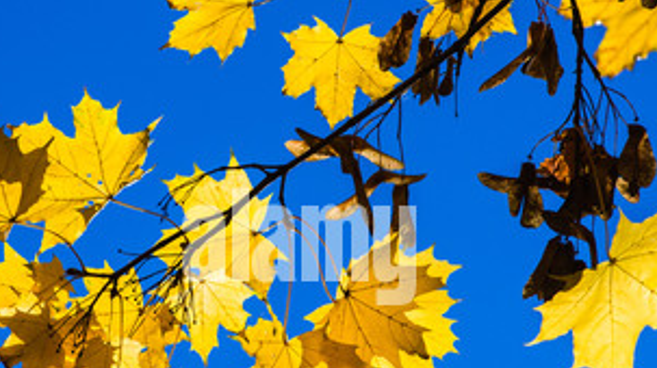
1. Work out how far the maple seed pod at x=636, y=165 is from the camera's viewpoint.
645 mm
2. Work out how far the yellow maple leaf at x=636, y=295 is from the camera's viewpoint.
638 mm
